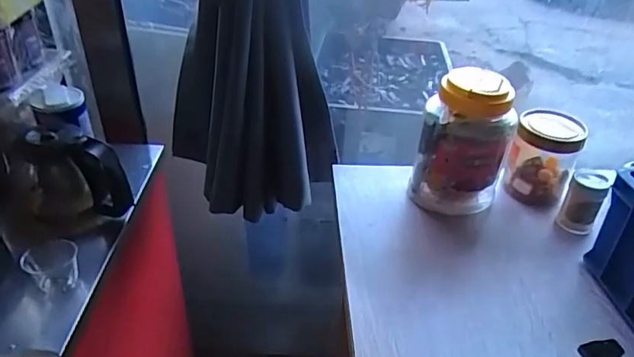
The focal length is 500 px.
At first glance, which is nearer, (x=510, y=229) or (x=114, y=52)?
(x=510, y=229)

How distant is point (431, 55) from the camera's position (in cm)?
177.8

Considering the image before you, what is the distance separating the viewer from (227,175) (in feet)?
2.56

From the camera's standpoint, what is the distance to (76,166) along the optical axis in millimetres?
641

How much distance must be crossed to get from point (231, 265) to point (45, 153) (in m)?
0.85

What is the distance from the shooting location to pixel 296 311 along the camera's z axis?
4.771 feet

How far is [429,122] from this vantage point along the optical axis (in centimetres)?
60.7

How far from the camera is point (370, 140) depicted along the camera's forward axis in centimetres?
127.2

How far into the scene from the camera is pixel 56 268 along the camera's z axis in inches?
22.91

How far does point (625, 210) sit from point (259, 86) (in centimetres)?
44.1

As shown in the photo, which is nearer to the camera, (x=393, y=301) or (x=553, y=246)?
(x=393, y=301)

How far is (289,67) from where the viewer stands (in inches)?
22.76

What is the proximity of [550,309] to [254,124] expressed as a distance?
17.16 inches

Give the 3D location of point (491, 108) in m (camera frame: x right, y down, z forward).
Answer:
(0.201, -0.080, 0.571)

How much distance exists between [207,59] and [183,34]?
26.6 centimetres

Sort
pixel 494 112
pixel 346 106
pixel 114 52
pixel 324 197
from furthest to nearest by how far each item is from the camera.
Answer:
1. pixel 346 106
2. pixel 324 197
3. pixel 114 52
4. pixel 494 112

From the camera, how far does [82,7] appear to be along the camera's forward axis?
0.75 metres

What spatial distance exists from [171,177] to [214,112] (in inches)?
22.77

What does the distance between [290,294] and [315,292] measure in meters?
0.08

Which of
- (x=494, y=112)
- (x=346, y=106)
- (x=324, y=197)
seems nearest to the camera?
(x=494, y=112)

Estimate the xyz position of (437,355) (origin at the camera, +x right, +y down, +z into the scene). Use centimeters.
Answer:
(11.5, 16.8, 46.7)

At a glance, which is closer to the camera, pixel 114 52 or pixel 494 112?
pixel 494 112

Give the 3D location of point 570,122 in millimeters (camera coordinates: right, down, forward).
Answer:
(331, -73, 640)
